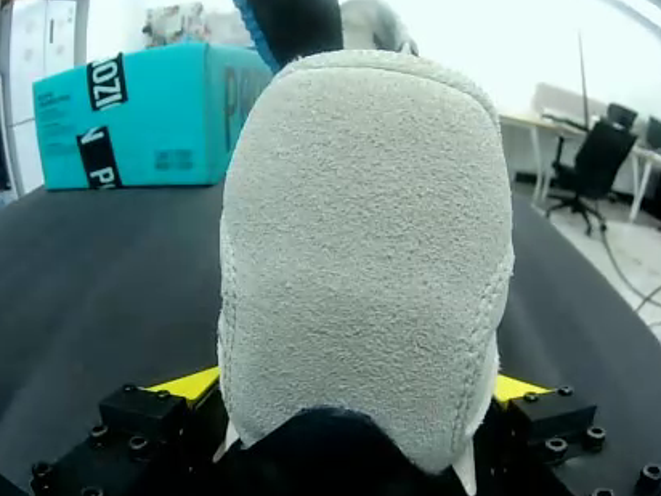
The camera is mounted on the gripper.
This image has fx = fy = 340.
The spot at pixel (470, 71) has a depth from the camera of 104.4 in.
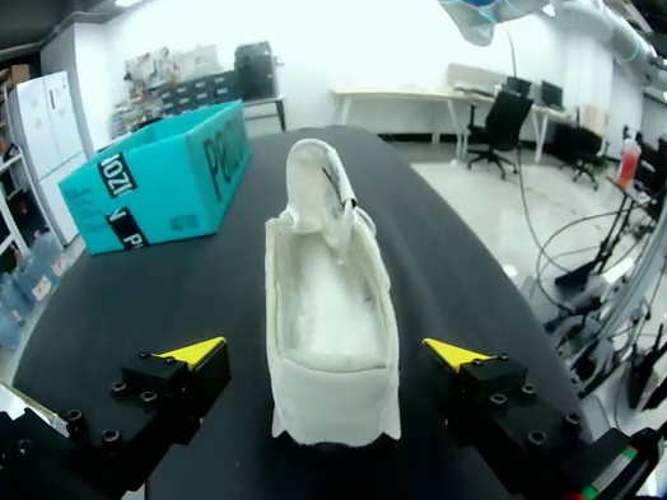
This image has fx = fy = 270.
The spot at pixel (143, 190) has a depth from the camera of 12.0 in.
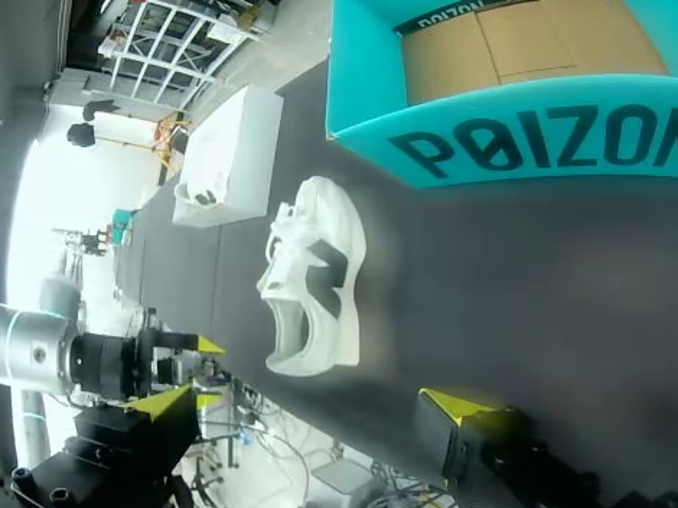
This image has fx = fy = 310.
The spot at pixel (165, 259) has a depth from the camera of 46.5 in.
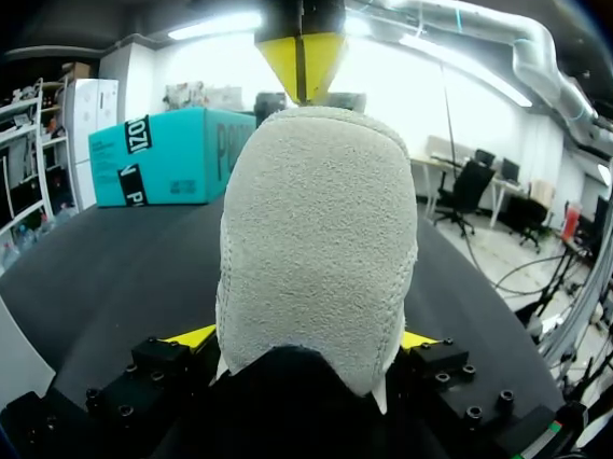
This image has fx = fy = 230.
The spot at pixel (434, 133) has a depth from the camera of 112.0 in.
